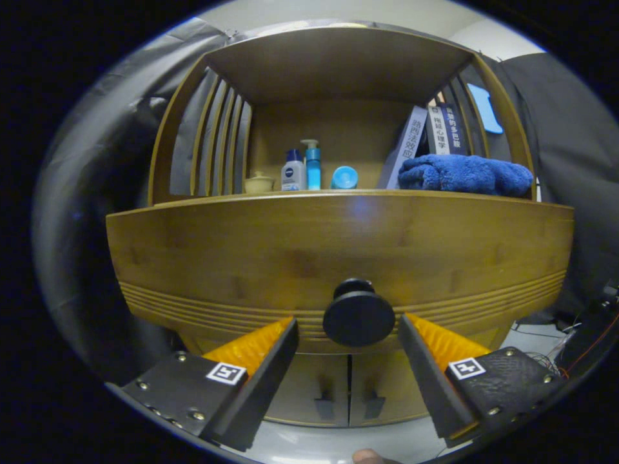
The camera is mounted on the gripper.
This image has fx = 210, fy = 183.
Depth comparison of the small lidded pot at (260, 183) and the blue round cap at (344, 177): the farther is the small lidded pot.
Seen from the camera, the folded blue towel at (465, 174) lies at a depth of 0.178 meters.
The 3D distance between the folded blue towel at (465, 174) and the small lidded pot at (260, 183) comes to 0.404 meters.
Relative to the camera, the surface at (316, 213) sits at a depth of 0.179 meters.
The surface at (362, 178) sits 0.527 meters from the camera.
From the surface at (492, 242) to the blue round cap at (344, 177) it is 0.192 meters.
The estimated depth of the surface at (189, 287) from the camera is 0.206 meters.
